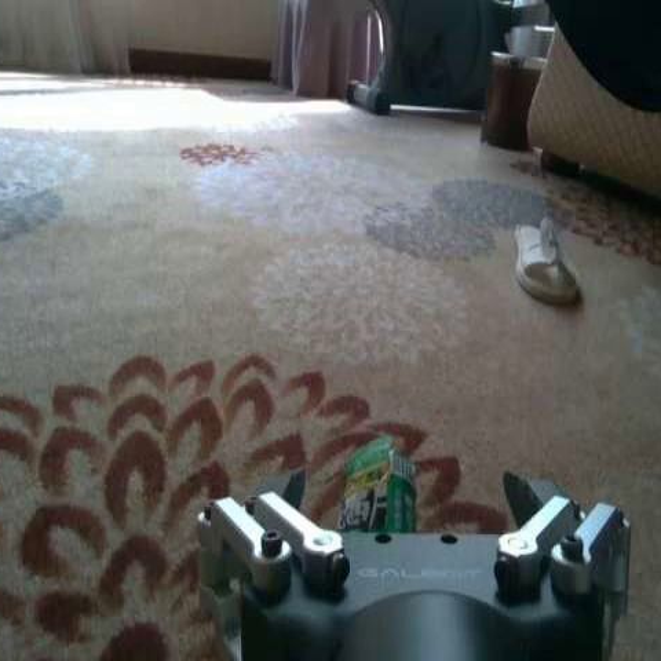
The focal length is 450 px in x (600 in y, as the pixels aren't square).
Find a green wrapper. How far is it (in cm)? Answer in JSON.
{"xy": [380, 485], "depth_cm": 34.3}
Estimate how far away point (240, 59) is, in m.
2.676
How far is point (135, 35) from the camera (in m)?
2.421
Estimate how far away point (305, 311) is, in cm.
62.7
